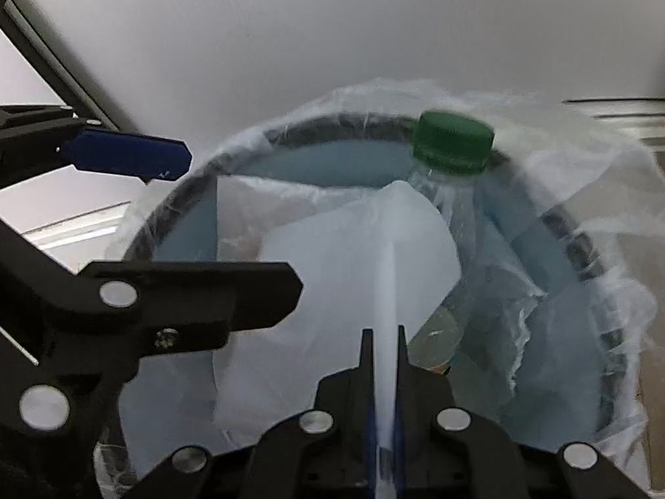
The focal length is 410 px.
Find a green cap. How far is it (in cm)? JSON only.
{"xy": [455, 143], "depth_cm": 15.1}
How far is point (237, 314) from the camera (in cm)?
9.5
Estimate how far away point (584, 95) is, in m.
0.427
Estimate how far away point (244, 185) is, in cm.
18.0
